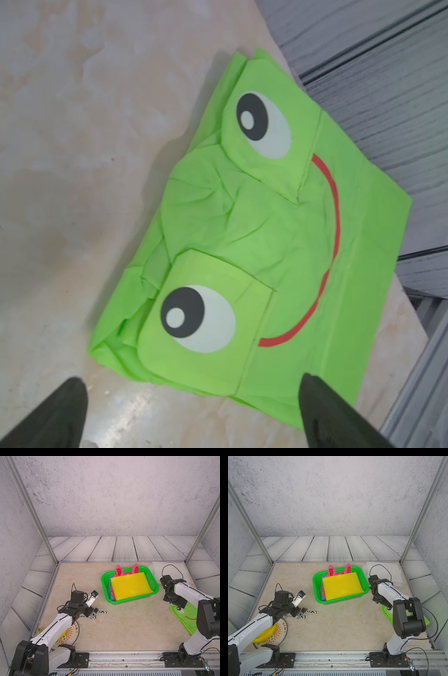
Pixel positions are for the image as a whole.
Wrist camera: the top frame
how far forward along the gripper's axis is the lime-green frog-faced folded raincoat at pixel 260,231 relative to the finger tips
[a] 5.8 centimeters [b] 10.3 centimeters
b

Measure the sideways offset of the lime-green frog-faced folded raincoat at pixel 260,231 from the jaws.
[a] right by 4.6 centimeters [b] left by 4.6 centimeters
a

